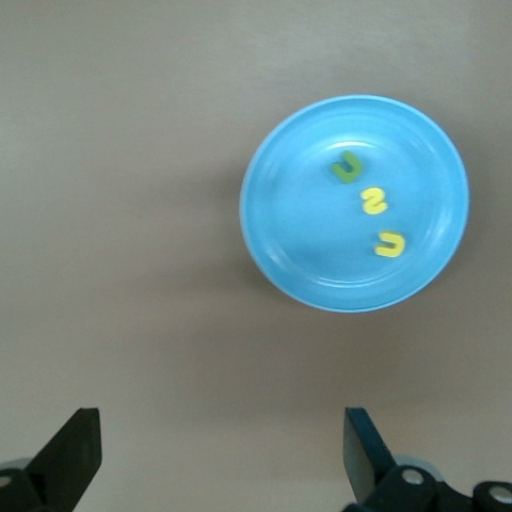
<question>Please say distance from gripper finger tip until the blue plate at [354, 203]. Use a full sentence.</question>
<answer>From the end effector fingertips to the blue plate at [354, 203] it is 26.3 centimeters.</answer>
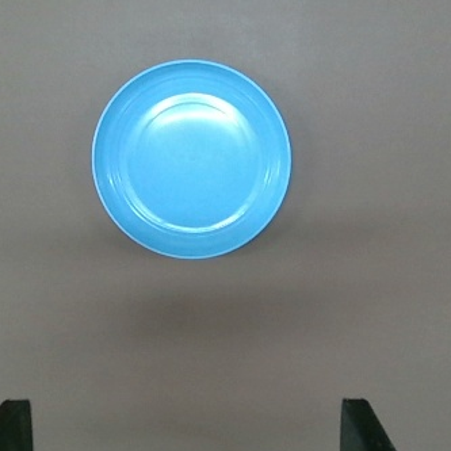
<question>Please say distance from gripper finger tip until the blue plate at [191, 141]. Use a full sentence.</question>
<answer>From the end effector fingertips to the blue plate at [191, 141] it is 39.3 centimeters.</answer>
